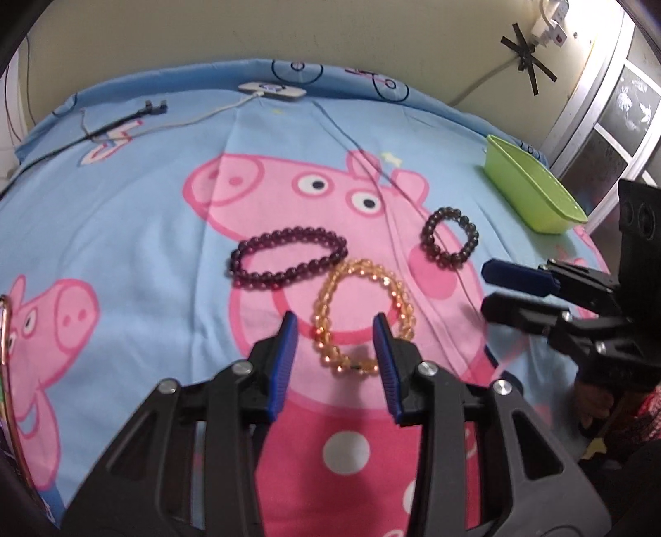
Input: Can you estimate how far the surface at (x=181, y=304) is from the surface at (x=212, y=65)?
Output: 370 mm
Input: From this vantage point, how far off is the surface at (x=181, y=304)?
Output: 117 mm
Input: Need depth of the surface at (x=212, y=65) from the camera.
Output: 268 mm
Input: Guess how far the surface at (x=150, y=91) is from the lens.
Output: 253 mm
Input: whats closer to the camera the surface at (x=336, y=444) or the surface at (x=215, y=99)
Output: The surface at (x=336, y=444)
Input: Please report the distance between the lens and the surface at (x=412, y=145).
Output: 294 mm
Input: what is distance of the surface at (x=504, y=166) to the camera
Output: 268 mm
